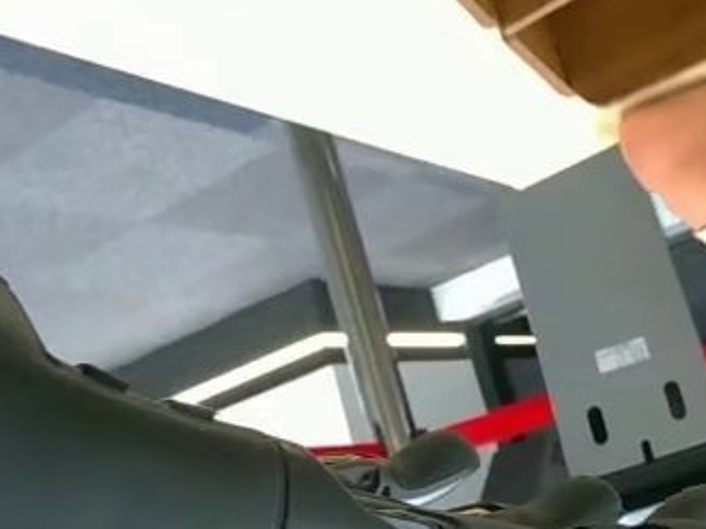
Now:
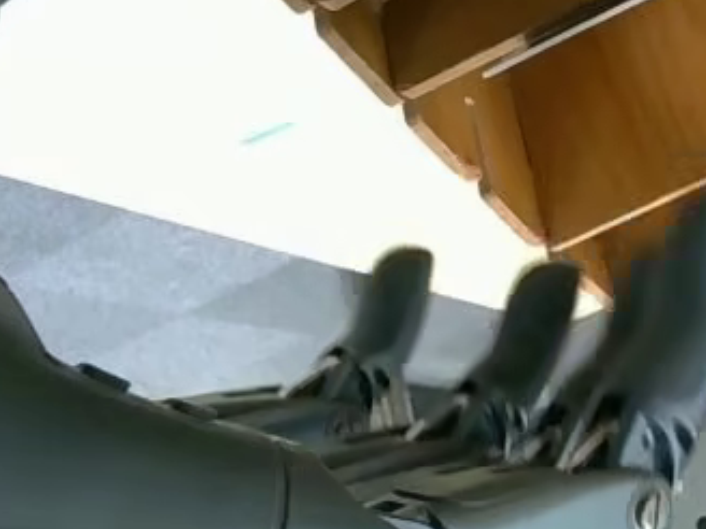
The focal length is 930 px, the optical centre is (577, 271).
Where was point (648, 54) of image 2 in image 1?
out of view
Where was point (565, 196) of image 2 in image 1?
out of view
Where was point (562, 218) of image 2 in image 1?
out of view
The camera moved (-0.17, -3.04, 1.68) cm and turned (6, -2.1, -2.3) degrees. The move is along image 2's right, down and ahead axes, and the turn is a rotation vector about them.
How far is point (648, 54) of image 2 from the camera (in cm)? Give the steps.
Match in image 1: out of view, so can't triangulate
Depth by eye ~ 21.1 cm
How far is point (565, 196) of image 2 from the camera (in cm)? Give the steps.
Match in image 1: out of view, so can't triangulate
Depth by eye ~ 21.5 cm
